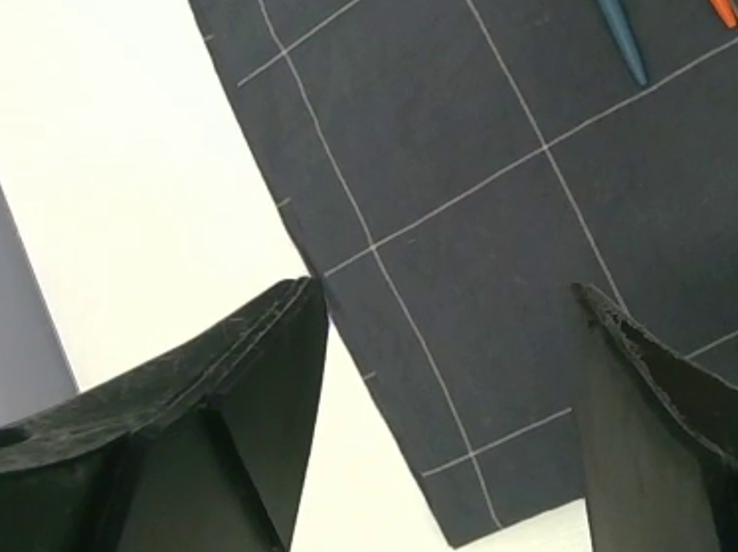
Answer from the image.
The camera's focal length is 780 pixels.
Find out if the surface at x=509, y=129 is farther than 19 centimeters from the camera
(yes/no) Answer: yes
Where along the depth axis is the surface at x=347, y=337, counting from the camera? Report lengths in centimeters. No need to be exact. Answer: 35
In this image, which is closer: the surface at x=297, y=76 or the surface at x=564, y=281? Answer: surface at x=564, y=281
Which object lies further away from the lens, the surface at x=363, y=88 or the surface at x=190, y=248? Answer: surface at x=190, y=248
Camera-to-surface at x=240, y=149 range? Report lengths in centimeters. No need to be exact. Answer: 37
